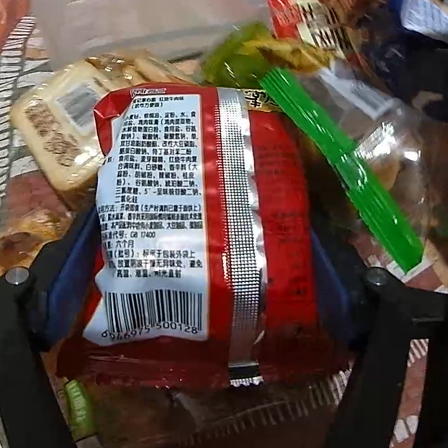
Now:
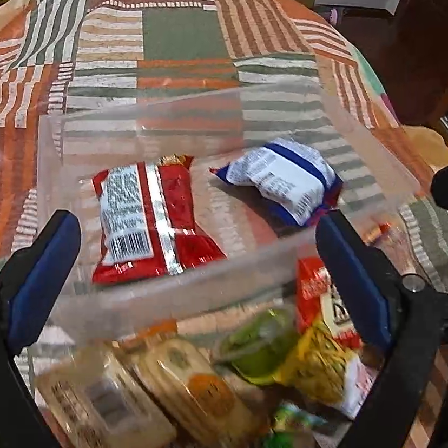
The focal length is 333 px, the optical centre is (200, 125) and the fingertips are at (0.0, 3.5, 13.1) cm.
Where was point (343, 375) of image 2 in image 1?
[327, 62]
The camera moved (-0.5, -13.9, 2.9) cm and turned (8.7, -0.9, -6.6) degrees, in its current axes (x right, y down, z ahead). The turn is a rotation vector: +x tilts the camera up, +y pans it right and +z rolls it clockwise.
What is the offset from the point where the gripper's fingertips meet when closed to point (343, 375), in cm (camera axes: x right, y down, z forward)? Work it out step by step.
Same point in image 1: (327, 62)
Lens distortion: too large to triangulate
Depth ≈ 13.4 cm
Right of the camera ≈ 8.0 cm
Down from the camera ≈ 14.0 cm
From the fingertips = (right, down, depth) - fingertips = (8.0, 14.0, 13.4) - (0.0, 3.5, 13.1) = (8.0, 10.5, 0.3) cm
Between the fingers? no
